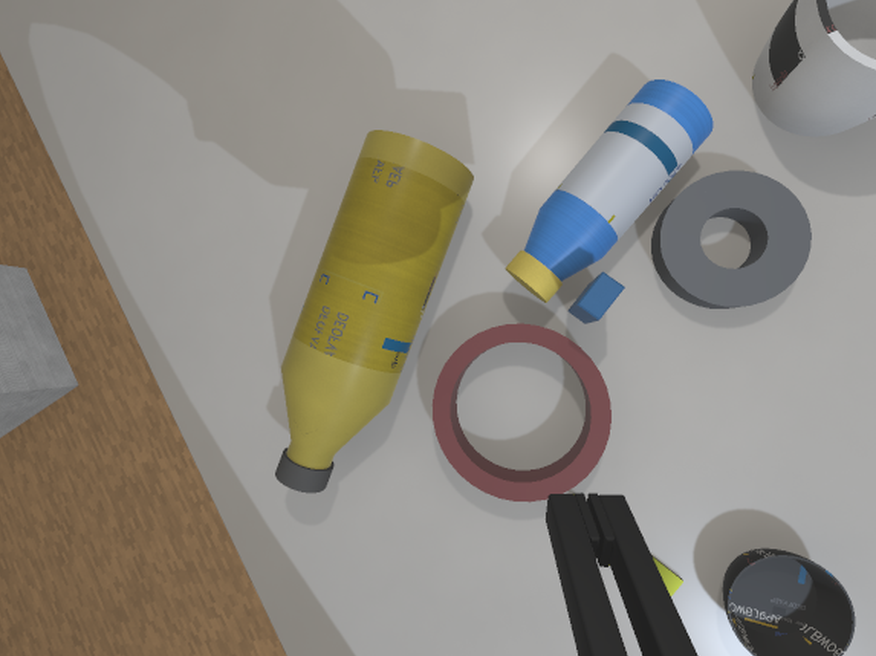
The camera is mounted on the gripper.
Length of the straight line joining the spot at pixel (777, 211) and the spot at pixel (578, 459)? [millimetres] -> 164 mm
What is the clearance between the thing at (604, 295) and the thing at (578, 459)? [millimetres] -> 14 mm
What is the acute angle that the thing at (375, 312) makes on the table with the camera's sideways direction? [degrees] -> 69°
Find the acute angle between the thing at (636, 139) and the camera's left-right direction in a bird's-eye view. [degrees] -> 49°
